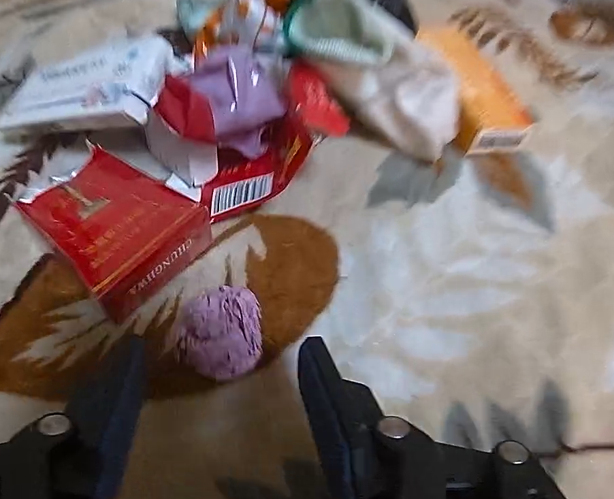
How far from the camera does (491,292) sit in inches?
6.51

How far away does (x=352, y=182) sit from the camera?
0.641 feet

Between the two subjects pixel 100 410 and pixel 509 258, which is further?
pixel 509 258

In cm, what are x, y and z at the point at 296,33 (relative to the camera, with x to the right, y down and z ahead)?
(-0.1, -10.4, 18.4)

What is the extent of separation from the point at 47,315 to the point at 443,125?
0.663 ft

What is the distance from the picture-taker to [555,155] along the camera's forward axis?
0.23 m

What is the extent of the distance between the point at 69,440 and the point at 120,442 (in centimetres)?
1.3

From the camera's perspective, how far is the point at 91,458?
2.56 inches

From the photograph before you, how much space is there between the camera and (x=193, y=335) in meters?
0.14

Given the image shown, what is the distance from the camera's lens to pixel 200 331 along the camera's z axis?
5.46 inches

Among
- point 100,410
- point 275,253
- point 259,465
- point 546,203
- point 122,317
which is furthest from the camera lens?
point 546,203

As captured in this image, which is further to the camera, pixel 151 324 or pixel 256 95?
pixel 256 95

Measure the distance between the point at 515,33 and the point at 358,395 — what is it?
1.235ft

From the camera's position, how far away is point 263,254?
0.549ft

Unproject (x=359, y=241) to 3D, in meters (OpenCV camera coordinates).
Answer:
(0.022, -0.003, 0.175)

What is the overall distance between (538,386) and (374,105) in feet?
0.49

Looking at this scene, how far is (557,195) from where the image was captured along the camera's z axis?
0.679 feet

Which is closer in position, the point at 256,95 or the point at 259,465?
the point at 259,465

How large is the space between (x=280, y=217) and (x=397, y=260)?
2.08 inches

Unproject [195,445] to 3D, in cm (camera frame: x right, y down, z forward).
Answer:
(-3.4, 6.4, 12.1)

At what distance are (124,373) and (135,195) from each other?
0.09m

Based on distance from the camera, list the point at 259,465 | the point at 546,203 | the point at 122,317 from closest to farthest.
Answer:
the point at 259,465 < the point at 122,317 < the point at 546,203

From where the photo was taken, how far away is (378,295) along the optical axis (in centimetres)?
16.0
